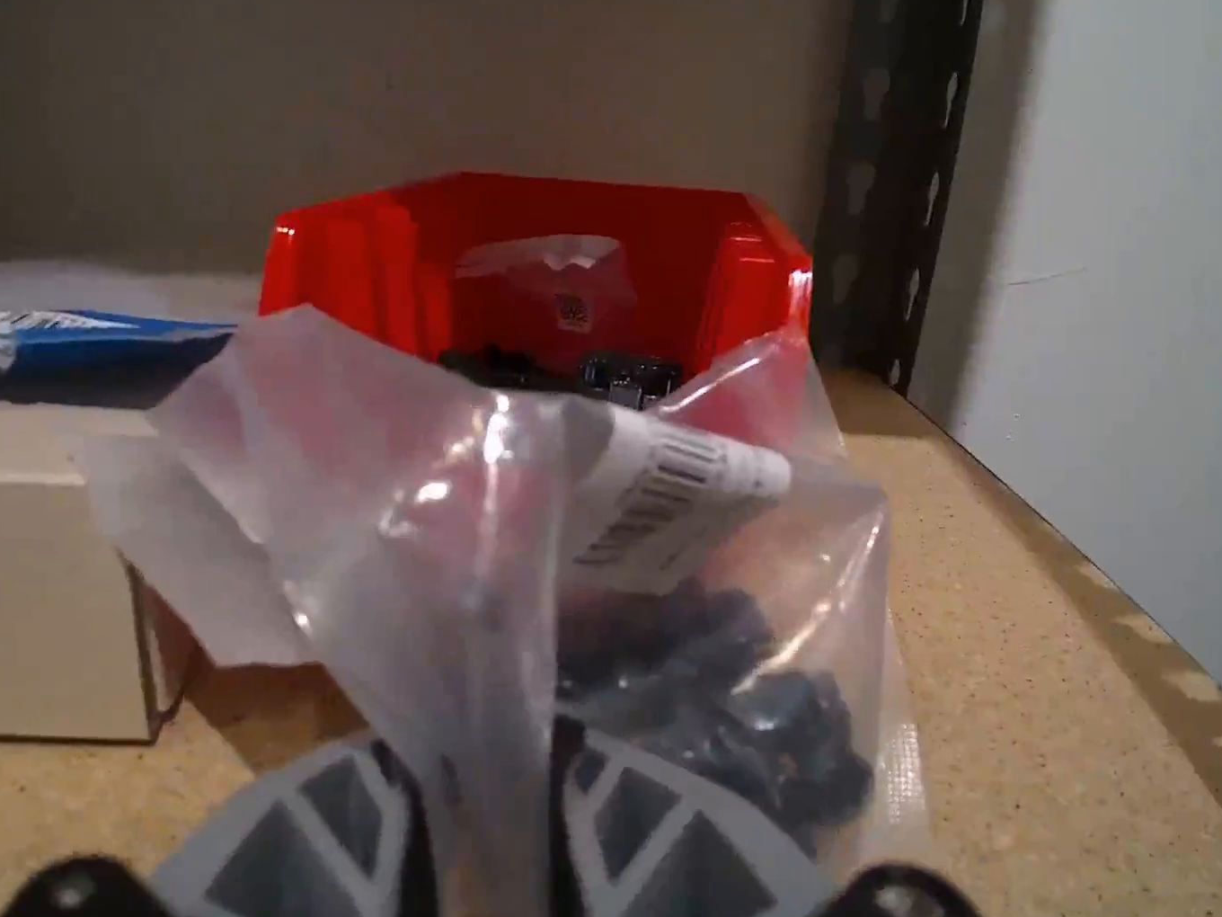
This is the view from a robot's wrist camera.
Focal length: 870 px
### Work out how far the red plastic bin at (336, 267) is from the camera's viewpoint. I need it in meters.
0.187 meters

